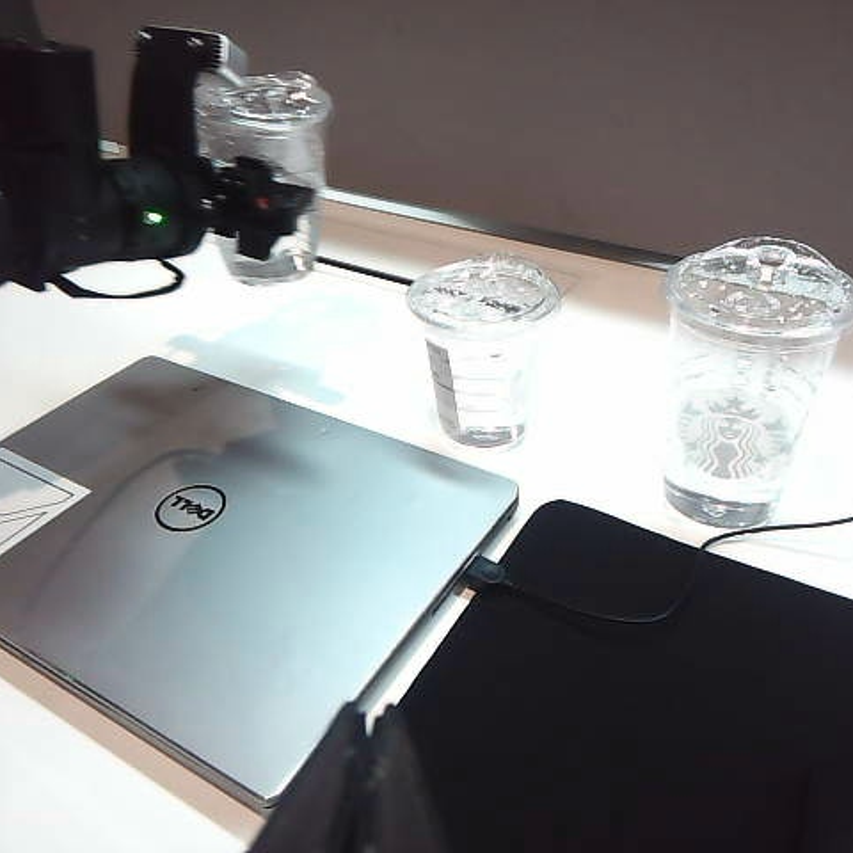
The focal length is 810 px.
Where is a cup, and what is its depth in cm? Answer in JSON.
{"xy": [761, 306], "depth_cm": 39.6}
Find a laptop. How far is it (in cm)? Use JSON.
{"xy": [208, 551], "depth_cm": 44.5}
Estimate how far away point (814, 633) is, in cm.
40.6
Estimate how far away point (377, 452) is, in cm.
51.3
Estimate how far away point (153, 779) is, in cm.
35.8
